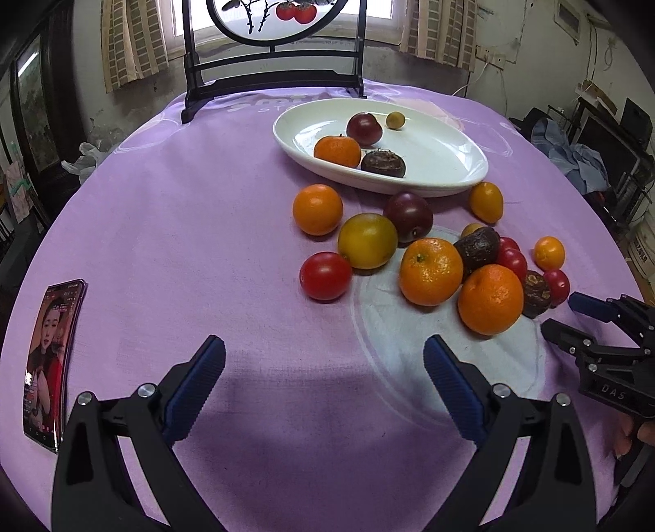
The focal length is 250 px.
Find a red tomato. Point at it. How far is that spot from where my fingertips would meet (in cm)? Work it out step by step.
Where the fingertips would meet: pixel (323, 335), depth ≈ 13.1 cm
Red tomato: pixel (326, 274), depth ≈ 14.3 cm
Ahead = object depth - fingertip depth = 14.3 - 13.1 = 1.2 cm
Right of the fingertips ≈ 0.2 cm
Down from the fingertips ≈ -3.2 cm
Distance = √(ahead² + right² + down²) = √(1.2² + 0.2² + (-3.2)²) = 3.4 cm
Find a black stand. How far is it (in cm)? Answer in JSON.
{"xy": [199, 93], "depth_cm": 38.9}
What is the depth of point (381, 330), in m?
0.146
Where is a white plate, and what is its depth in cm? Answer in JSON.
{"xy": [444, 163], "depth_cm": 26.5}
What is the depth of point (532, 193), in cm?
26.0
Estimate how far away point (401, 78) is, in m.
0.861
